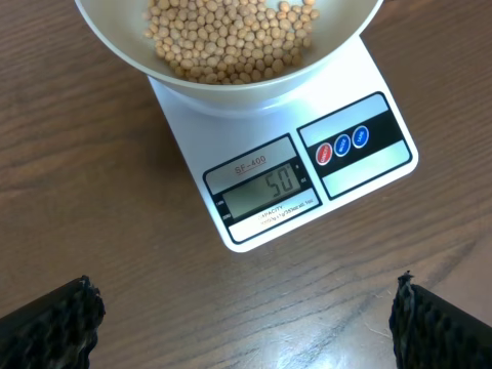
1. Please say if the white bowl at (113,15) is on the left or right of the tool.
Left
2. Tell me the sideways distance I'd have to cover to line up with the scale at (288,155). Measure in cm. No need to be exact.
3 cm right
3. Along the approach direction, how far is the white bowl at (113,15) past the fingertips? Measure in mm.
Roughly 144 mm
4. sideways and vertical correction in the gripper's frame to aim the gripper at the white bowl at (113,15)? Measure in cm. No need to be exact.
8 cm left, 8 cm up
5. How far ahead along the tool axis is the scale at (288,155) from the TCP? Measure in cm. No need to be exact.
Roughly 15 cm
